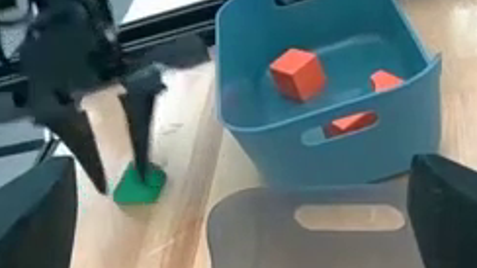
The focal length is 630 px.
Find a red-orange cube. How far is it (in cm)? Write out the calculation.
Location: (300, 79)
Edge pixels: (286, 51), (310, 98)
Size in pixels = √((310 − 286)² + (98 − 51)²) = 53 px
Actual size ≈ 4.3 cm
Distance = focal length × actual size / size in pixels = 630 × 4.3 / 53 = 51.1 cm
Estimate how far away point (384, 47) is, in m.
0.512
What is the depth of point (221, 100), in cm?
41.8
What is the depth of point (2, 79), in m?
0.754
